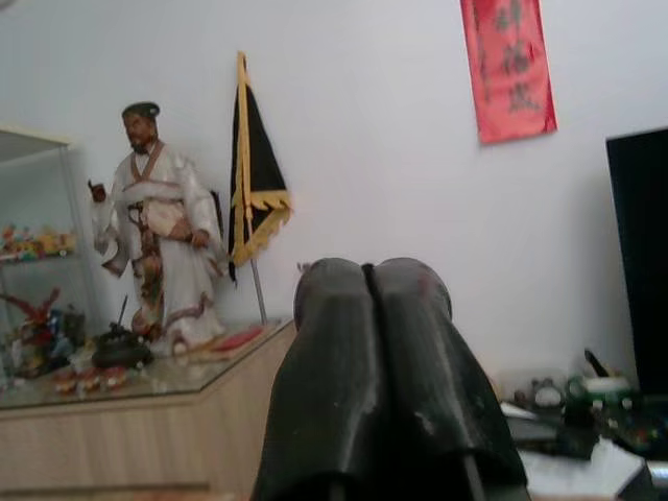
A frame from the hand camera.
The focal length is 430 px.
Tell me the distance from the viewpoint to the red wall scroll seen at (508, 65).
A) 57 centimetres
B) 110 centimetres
B
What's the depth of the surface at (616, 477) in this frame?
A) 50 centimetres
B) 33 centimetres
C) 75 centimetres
C
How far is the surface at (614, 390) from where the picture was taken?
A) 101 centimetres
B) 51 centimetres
A
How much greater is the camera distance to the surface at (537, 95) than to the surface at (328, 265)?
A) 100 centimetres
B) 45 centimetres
A
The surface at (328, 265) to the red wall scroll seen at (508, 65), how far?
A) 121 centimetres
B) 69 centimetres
A
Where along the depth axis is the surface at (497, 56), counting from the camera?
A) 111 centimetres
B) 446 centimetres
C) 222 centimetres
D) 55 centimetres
A
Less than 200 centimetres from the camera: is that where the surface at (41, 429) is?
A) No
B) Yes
B
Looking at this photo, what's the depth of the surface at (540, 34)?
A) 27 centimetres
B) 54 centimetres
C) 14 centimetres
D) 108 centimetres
D
